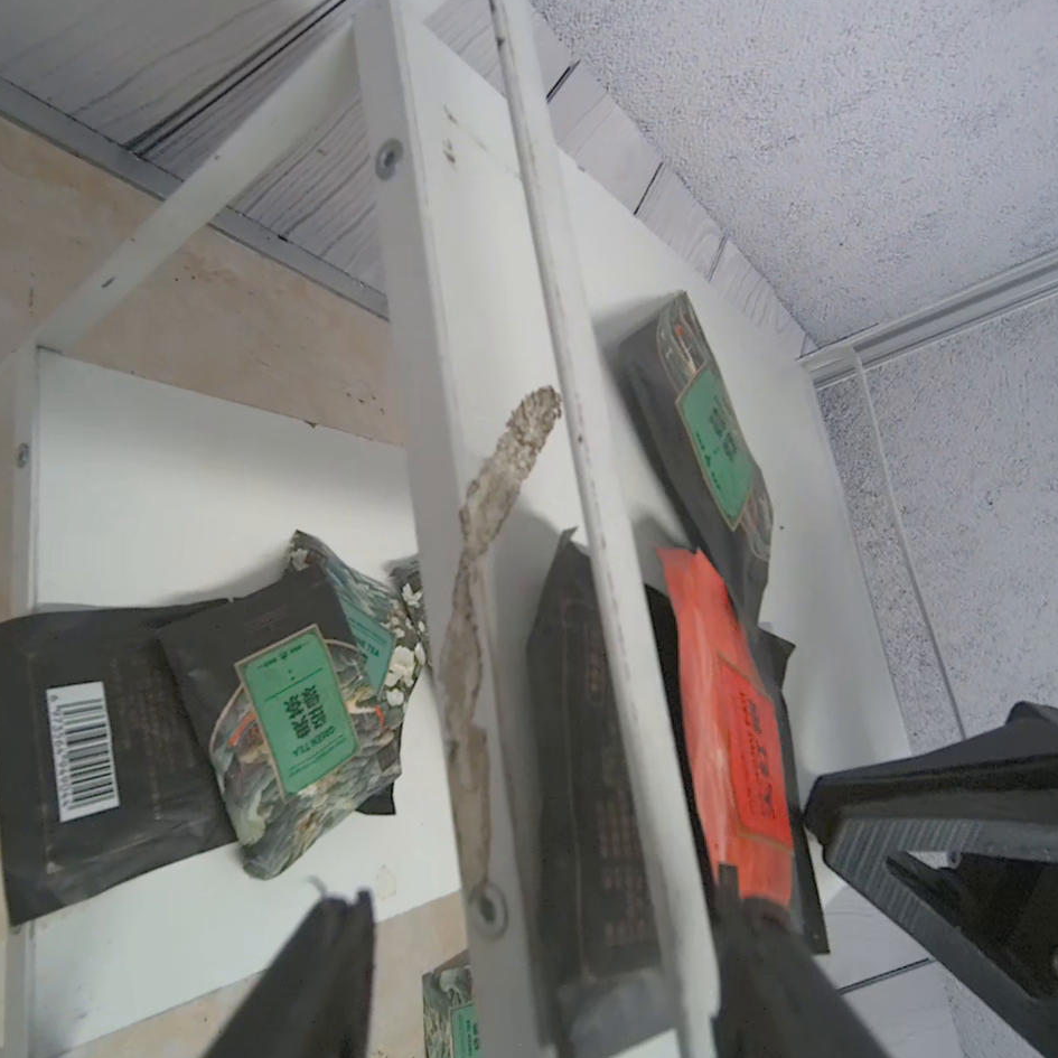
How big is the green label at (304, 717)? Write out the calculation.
Actual span: about 4.9 cm
Edges: (276, 644), (326, 774)
Span in pixels = sqrt((326 - 276)^2 + (774 - 644)^2) = 139 px
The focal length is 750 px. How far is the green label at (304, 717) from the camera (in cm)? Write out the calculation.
Distance = focal length * actual span / span in pixels = 750 * 4.9 / 139 = 26.4 cm
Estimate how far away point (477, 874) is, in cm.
11.6
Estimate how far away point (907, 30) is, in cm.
50.6
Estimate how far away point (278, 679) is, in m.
0.271
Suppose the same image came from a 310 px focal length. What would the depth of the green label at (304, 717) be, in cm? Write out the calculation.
Distance = focal length * actual span / span in pixels = 310 * 4.9 / 139 = 10.9 cm
